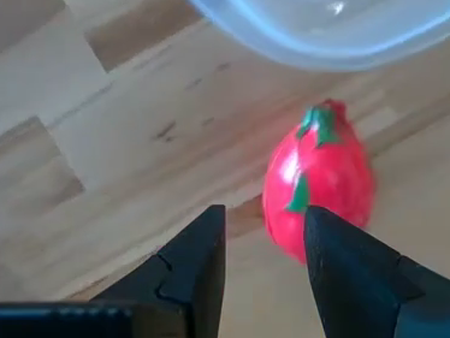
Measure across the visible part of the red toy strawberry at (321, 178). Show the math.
Actual size ~ 4.8 cm
Opposite edges: (263, 205), (368, 157)
Apparent size = sqrt((368 - 263)**2 + (205 - 157)**2) = 115 px
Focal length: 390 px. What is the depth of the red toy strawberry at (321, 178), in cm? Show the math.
Depth = focal length * actual size / apparent size = 390 * 4.8 / 115 = 16.3 cm
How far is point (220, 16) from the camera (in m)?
0.18
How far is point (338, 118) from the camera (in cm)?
15.9
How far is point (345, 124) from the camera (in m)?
0.16
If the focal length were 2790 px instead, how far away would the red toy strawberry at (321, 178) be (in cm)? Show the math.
Depth = focal length * actual size / apparent size = 2790 * 4.8 / 115 = 116.5 cm
